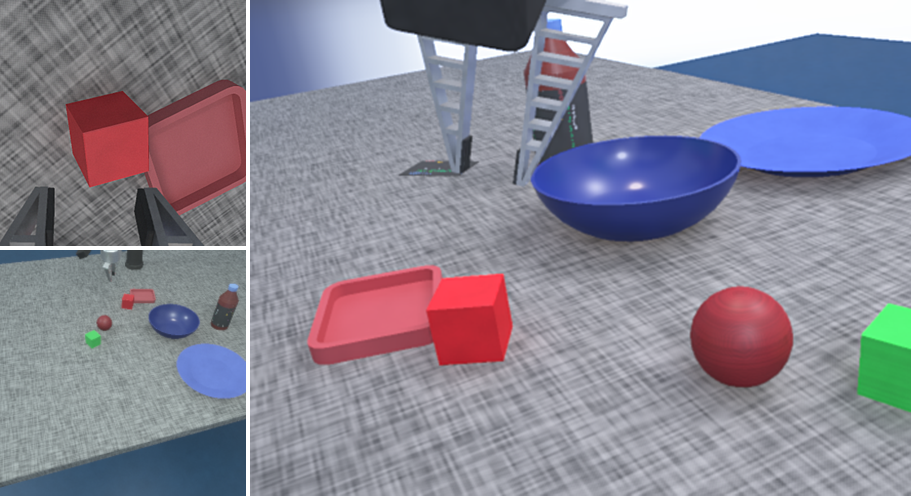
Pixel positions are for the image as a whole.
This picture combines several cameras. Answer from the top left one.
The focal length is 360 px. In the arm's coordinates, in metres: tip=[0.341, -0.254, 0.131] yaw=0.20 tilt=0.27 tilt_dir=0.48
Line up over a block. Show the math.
Block: at (108, 137)
Where the gripper would land: (26, 61)
Gap right in the image ≈ 0.043 m
Gap up in the image ≈ -0.037 m
Image right, in the arm's axes = (cos(yaw), sin(yaw)) = (cos(0.20), sin(0.20)) = (0.980, 0.199)
Image up, in the arm's axes = (-sin(yaw), cos(yaw)) = (-0.199, 0.980)
Move = gap right × image right + gap up × image up = 0.043 × (0.980, 0.199) + (-0.037) × (-0.199, 0.980) = (0.050, -0.028) m
Target = tip + move = (0.341, -0.254) + (0.050, -0.028) = (0.391, -0.282) m
Length of the move = √(0.050² + (-0.028)²) = 0.057 m
Lined up before the move (within 0.02 m)? 0.057 ≥ 0.02, so no
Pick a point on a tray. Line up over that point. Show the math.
Tray: at (201, 145)
Where the gripper would land: (26, 61)
Gap right in the image ≈ 0.144 m
Gap up in the image ≈ -0.082 m
Image right, in the arm's axes = (cos(yaw), sin(yaw)) = (cos(0.20), sin(0.20)) = (0.980, 0.199)
Image up, in the arm's axes = (-sin(yaw), cos(yaw)) = (-0.199, 0.980)
Move = gap right × image right + gap up × image up = 0.144 × (0.980, 0.199) + (-0.082) × (-0.199, 0.980) = (0.157, -0.052) m
Target = tip + move = (0.341, -0.254) + (0.157, -0.052) = (0.498, -0.306) m
Length of the move = √(0.157² + (-0.052)²) = 0.165 m
Lined up before the move (within 0.02 m)? 0.165 ≥ 0.02, so no
